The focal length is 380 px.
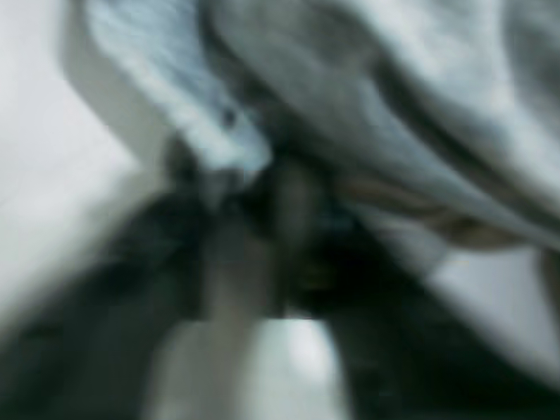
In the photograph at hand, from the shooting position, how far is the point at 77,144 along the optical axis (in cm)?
11.6

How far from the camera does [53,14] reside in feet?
0.392

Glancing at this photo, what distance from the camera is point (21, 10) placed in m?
0.117

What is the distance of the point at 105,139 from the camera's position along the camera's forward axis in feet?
0.391

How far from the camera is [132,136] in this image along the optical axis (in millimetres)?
122

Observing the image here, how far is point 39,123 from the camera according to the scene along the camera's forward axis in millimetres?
113

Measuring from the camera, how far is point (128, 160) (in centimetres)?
12.1

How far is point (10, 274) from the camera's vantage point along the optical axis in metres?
0.108

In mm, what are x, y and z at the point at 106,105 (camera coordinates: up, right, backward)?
(34, -57, -120)

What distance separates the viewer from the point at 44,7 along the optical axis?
0.391 ft
